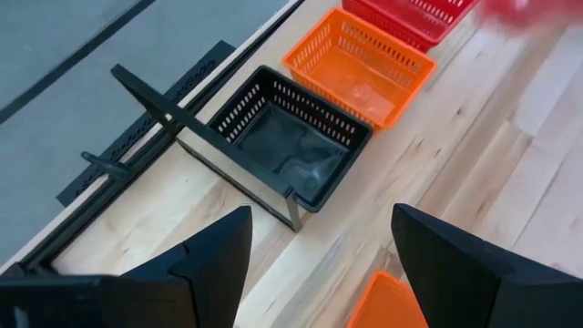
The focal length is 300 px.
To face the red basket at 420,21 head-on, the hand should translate 0.177 m right and 0.111 m up.
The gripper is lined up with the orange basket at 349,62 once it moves 0.068 m right and 0.052 m up.
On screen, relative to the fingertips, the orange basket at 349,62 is higher.
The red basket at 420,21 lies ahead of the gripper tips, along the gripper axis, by 0.391 m.
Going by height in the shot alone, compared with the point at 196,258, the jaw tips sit higher.
